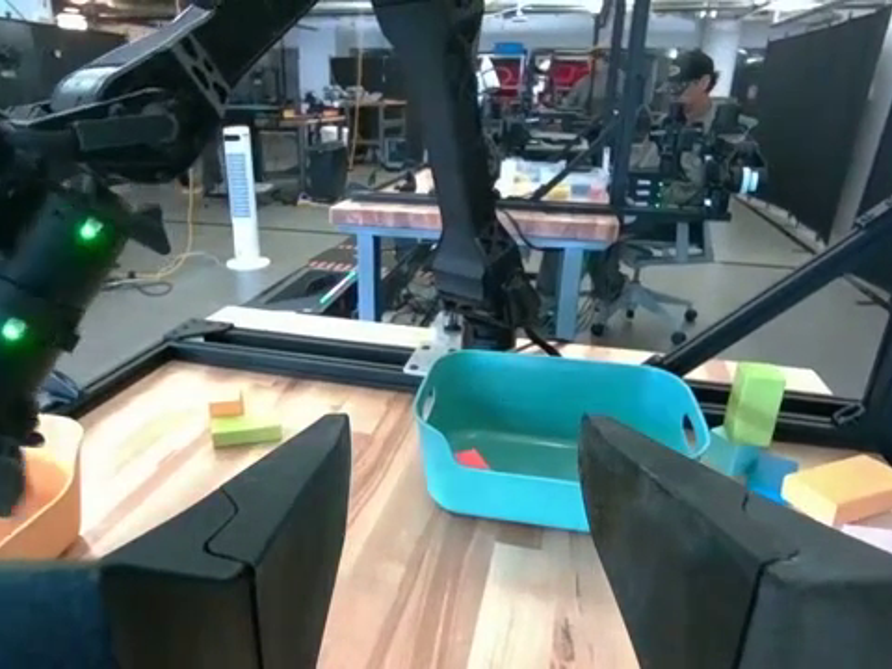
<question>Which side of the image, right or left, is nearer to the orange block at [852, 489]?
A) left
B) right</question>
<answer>B</answer>
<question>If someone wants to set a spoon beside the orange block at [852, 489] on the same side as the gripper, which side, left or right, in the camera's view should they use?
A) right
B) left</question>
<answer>B</answer>
